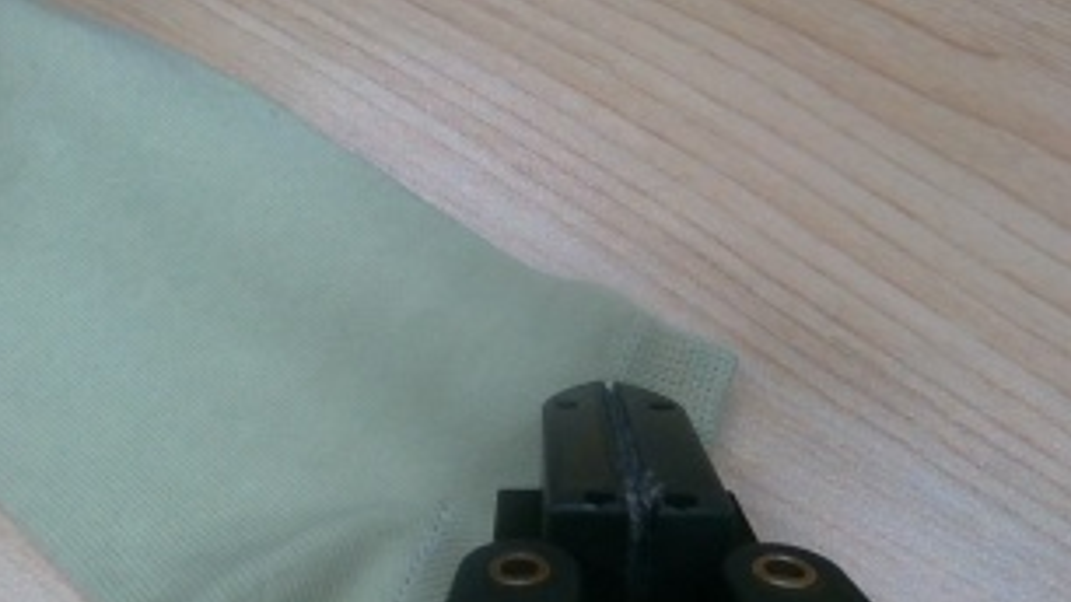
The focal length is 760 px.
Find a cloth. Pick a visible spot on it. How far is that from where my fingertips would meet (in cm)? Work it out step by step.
Where the fingertips would meet: pixel (590, 460), depth ≈ 11.2 cm
Cloth: pixel (215, 355), depth ≈ 10.1 cm
Forward = object depth - fingertip depth = 10.1 - 11.2 = -1.1 cm
Right of the fingertips ≈ -5.1 cm
Down from the fingertips ≈ -1.5 cm
Straight-line distance = √(forward² + right² + down²) = √((-1.1)² + (-5.1)² + (-1.5)²) = 5.4 cm
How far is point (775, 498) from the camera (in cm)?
11.7
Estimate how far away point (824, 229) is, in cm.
13.4
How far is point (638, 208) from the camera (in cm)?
13.4
